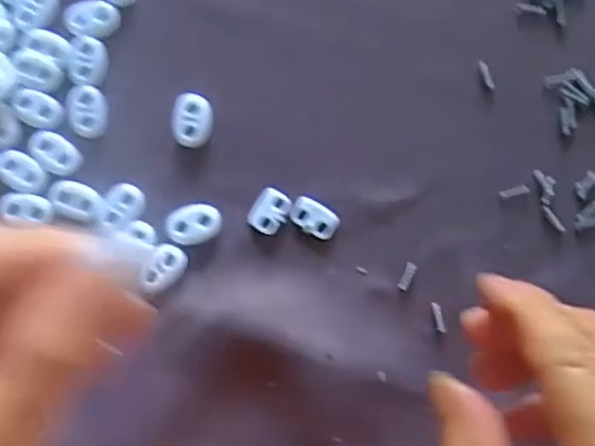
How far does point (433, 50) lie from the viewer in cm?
30.4

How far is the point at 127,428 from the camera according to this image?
28.4 cm

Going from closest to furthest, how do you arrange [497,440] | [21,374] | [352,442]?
1. [21,374]
2. [497,440]
3. [352,442]

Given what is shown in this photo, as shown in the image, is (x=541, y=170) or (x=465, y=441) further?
(x=541, y=170)

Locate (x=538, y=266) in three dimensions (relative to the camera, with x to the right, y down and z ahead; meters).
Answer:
(0.101, 0.018, 0.290)

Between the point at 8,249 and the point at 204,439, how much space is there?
13.9cm

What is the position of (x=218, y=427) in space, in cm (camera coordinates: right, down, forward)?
(-3.3, 8.5, 28.9)

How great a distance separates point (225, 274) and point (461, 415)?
12.1cm

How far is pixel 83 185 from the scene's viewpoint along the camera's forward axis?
298 millimetres

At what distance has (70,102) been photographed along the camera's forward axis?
299mm

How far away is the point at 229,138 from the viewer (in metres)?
0.305

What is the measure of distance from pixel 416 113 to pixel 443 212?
4.5 cm

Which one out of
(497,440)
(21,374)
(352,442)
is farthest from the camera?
(352,442)

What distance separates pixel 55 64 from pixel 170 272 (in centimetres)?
10.5

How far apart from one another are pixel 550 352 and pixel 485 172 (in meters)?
0.115

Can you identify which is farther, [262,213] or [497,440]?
[262,213]

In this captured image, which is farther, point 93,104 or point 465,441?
point 93,104

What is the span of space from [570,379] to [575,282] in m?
0.104

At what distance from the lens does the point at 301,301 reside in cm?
29.2

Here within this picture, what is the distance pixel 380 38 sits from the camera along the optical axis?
1.006 ft

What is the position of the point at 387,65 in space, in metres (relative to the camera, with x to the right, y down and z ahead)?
(0.040, -0.070, 0.305)

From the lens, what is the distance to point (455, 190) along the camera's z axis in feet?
0.977

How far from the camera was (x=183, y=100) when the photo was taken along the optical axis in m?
0.298
